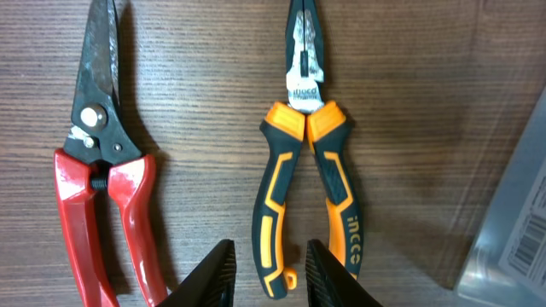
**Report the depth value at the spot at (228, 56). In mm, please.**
About 140 mm from the camera.

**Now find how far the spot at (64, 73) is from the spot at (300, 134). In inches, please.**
It comes to 5.1 in.

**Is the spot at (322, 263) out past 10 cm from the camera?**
No.

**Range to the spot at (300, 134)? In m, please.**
Depth: 0.127 m.

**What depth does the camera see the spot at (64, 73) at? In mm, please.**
I'd estimate 145 mm.

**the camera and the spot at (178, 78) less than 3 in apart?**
No.

